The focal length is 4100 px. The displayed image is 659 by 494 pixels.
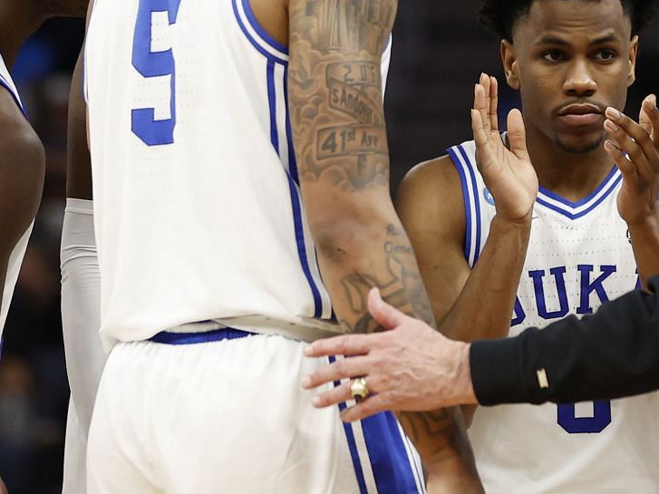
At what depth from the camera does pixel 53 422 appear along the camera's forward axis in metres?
25.1

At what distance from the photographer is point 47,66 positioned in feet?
94.4

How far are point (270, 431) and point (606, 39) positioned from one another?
3.28 meters

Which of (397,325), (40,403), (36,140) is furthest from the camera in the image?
(40,403)

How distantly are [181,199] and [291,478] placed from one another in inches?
21.2

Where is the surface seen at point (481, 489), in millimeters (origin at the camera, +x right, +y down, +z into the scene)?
(251, 401, 6777)

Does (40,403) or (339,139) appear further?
(40,403)

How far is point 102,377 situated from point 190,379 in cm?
54

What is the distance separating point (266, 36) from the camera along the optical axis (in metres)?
6.92

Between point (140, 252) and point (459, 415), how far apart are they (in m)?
0.64

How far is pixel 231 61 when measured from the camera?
6935 mm

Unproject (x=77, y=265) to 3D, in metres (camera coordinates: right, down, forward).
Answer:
(-0.55, 0.04, 9.05)

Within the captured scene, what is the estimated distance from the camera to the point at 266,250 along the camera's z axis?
6908mm

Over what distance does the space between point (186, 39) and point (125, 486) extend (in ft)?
2.53

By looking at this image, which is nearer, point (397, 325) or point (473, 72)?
point (397, 325)

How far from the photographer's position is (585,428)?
9301 millimetres

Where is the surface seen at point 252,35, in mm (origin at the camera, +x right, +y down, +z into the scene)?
(-130, -356, 6921)

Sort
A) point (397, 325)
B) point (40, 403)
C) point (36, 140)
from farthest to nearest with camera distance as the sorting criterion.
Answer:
point (40, 403)
point (36, 140)
point (397, 325)

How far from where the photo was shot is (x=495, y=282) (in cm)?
869

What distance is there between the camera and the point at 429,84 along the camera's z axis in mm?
29578

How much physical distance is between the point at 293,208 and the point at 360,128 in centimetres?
28

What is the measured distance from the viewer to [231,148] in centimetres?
692
